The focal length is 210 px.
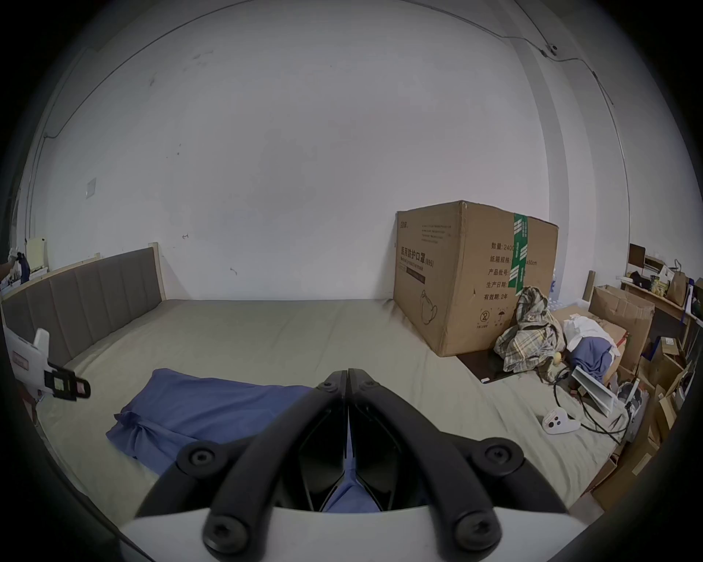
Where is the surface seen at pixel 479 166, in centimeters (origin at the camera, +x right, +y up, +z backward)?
(81.4, 73.8, -103.6)

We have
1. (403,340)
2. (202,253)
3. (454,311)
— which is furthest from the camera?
(202,253)

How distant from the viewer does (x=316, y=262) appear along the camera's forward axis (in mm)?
1116

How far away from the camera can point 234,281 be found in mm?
1090

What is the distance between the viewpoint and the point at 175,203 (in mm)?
921

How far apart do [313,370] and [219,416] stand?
0.956 ft

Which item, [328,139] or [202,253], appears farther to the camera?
[202,253]

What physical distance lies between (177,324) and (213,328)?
21.8 cm

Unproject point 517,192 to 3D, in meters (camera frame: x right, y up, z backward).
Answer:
(1.192, 0.645, -1.098)

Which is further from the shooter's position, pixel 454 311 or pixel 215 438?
pixel 454 311

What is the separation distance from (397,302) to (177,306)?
4.209ft

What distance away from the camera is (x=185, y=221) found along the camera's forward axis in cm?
96.2

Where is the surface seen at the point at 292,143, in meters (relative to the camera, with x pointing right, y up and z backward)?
(-0.321, 0.740, -0.932)

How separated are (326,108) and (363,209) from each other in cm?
63.9

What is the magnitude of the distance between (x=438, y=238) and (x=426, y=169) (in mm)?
630

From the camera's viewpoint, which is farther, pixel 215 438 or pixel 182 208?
pixel 182 208

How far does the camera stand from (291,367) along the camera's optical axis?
1.859 feet

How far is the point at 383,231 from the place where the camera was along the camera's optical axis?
1108mm

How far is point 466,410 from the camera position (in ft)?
1.284

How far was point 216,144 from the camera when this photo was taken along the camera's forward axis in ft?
2.850

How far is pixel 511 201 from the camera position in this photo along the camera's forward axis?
1114 mm

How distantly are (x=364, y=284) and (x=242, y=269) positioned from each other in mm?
699

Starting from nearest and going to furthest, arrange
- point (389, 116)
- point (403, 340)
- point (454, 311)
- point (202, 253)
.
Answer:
1. point (454, 311)
2. point (403, 340)
3. point (389, 116)
4. point (202, 253)
